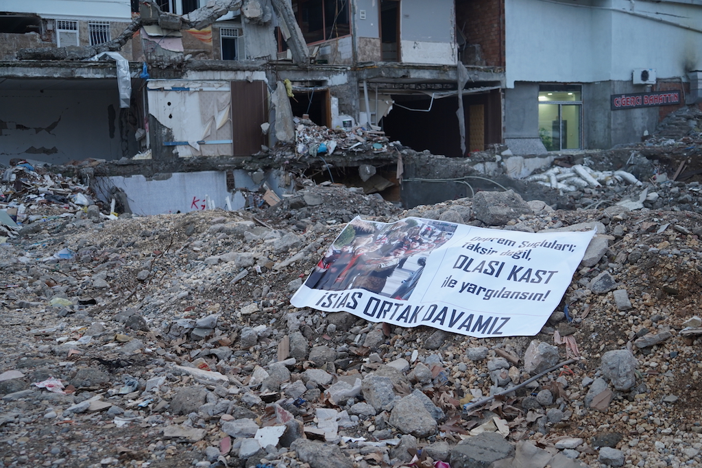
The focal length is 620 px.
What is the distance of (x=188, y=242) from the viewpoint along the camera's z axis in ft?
29.1

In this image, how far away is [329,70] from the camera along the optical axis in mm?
16859

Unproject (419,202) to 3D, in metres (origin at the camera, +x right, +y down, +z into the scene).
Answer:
(1.74, -0.80, 15.69)

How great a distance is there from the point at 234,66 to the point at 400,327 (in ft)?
40.2

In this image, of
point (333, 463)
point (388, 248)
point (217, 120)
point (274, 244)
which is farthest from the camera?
point (217, 120)

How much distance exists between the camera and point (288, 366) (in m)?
5.11

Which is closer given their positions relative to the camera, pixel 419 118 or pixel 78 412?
pixel 78 412

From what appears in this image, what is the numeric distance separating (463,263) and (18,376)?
11.5ft

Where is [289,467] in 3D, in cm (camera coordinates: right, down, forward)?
(-35, 132, 350)

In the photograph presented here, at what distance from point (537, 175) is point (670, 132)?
6.97 metres

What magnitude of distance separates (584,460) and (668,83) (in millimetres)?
22132

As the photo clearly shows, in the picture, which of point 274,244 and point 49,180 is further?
point 49,180

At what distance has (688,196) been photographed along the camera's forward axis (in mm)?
12617

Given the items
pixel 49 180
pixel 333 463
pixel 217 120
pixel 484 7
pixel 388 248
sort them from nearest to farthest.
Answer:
pixel 333 463
pixel 388 248
pixel 49 180
pixel 217 120
pixel 484 7

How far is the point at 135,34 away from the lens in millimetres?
19688

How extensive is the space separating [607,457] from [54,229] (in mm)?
10246

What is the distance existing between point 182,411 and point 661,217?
431 centimetres

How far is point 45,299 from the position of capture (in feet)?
23.7

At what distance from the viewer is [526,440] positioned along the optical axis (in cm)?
376

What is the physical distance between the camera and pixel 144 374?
4.74 meters

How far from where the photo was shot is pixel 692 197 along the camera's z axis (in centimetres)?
1272

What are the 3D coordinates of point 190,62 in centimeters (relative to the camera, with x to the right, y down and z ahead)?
(-393, -423, 1529)

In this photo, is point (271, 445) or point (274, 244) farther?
point (274, 244)
